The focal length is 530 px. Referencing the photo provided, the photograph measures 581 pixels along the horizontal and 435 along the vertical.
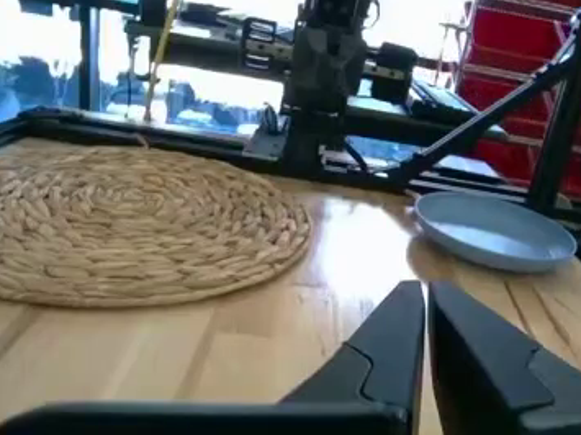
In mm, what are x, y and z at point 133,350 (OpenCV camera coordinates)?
(-97, 84, 356)

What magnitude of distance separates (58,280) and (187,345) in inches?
4.50

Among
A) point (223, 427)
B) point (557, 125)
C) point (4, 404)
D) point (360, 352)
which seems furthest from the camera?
point (557, 125)

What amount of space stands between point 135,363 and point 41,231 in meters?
0.180

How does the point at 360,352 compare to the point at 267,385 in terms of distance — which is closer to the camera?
the point at 360,352

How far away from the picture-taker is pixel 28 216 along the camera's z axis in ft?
1.609

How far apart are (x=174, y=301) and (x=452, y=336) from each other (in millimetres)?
347

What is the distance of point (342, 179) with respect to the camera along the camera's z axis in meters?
0.709

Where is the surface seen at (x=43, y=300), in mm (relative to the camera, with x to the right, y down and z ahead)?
(-165, 56, 392)

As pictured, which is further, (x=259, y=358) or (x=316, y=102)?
(x=316, y=102)

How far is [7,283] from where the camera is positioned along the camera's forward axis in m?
0.404

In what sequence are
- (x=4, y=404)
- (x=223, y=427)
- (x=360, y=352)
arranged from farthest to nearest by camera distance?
(x=4, y=404), (x=360, y=352), (x=223, y=427)

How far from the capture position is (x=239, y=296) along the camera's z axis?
1.387 ft

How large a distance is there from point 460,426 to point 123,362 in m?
0.304

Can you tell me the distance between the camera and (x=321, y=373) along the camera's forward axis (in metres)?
0.066

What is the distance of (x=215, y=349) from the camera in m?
0.364

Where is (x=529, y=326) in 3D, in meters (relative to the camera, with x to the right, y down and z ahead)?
(0.203, 0.093, 0.426)

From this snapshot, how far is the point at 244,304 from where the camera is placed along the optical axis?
1.348ft

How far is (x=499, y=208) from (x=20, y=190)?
0.534 meters

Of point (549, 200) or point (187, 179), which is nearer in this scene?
point (187, 179)

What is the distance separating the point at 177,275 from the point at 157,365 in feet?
0.325

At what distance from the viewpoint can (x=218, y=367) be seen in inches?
13.70

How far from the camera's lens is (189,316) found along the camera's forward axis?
0.393m
